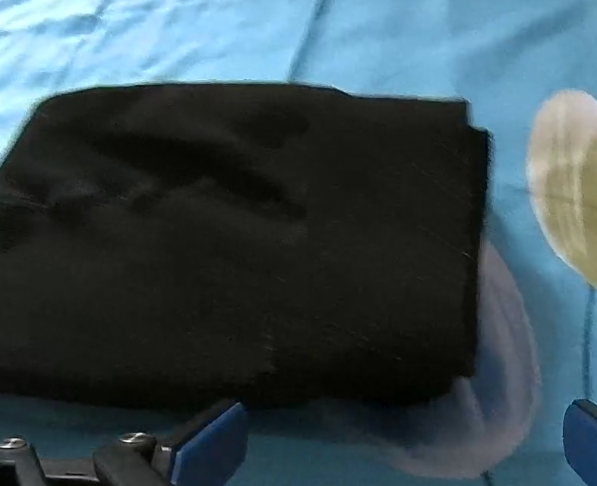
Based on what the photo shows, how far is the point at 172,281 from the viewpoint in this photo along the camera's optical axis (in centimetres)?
21.0

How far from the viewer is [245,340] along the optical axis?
186 millimetres

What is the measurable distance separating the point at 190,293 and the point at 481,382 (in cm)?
11.2

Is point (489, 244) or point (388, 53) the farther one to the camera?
point (388, 53)

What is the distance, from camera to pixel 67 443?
0.225 metres

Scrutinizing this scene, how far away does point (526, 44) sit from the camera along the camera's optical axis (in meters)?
0.319

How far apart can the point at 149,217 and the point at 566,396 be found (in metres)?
0.182

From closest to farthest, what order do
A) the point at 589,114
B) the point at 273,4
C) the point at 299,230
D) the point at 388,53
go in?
the point at 299,230 → the point at 589,114 → the point at 388,53 → the point at 273,4

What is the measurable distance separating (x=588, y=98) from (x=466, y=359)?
0.645 ft

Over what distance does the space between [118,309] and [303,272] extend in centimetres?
7.4

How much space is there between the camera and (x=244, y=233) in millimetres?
214

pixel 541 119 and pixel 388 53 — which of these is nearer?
pixel 541 119

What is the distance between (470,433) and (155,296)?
0.412ft

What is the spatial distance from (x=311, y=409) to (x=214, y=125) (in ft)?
0.420

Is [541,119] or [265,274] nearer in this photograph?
[265,274]

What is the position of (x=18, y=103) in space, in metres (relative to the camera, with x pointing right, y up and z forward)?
(-0.236, 0.115, 0.423)

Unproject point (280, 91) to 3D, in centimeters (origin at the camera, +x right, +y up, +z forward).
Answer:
(-0.9, 6.7, 24.8)

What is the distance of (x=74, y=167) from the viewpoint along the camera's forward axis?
0.271 m

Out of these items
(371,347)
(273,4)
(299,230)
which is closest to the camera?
(371,347)

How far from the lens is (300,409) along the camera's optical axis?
0.682ft

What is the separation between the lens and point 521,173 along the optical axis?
26.0 centimetres

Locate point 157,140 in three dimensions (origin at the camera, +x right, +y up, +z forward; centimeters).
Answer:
(-6.6, 4.7, 25.8)

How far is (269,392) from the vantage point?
0.179 m
